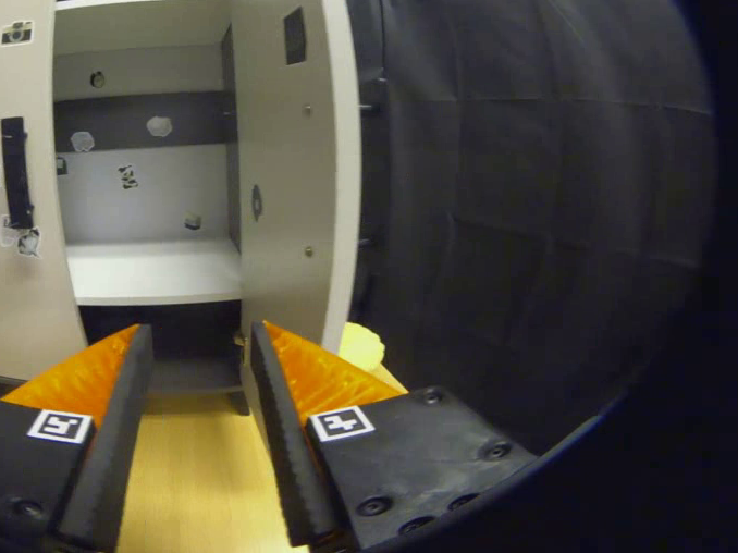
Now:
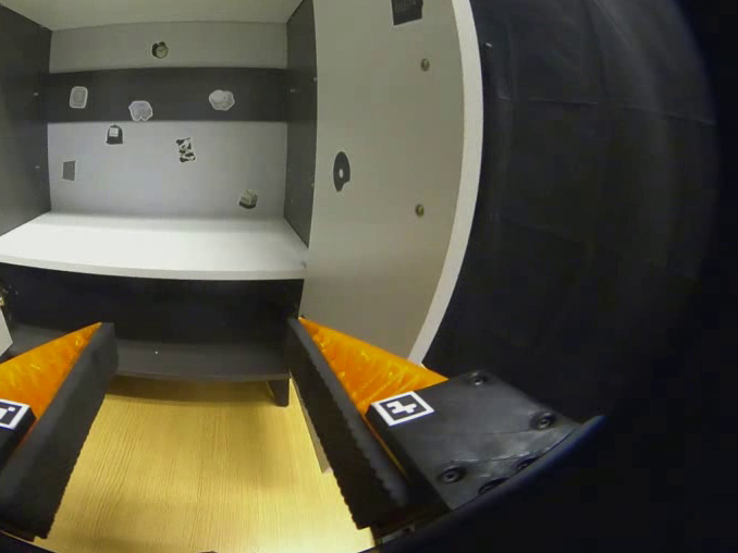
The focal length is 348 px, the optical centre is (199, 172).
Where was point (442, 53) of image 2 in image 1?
[320, 98]
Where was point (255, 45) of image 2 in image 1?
[190, 69]
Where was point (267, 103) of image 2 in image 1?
[204, 127]
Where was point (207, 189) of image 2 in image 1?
[153, 214]
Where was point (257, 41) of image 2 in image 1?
[192, 65]
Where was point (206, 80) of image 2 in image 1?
[144, 107]
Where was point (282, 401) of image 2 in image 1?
[243, 410]
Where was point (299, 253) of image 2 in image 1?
[237, 274]
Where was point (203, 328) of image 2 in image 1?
[160, 346]
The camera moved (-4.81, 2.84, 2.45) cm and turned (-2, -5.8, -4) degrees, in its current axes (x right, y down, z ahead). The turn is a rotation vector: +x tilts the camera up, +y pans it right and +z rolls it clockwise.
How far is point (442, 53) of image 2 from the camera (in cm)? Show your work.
Match in image 1: (320, 98)
Lens distortion: too large to triangulate
Depth by eye ≈ 15.6 cm
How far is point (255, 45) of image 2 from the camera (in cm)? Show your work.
Match in image 1: (190, 69)
Lens distortion: too large to triangulate
Depth by eye ≈ 68.5 cm
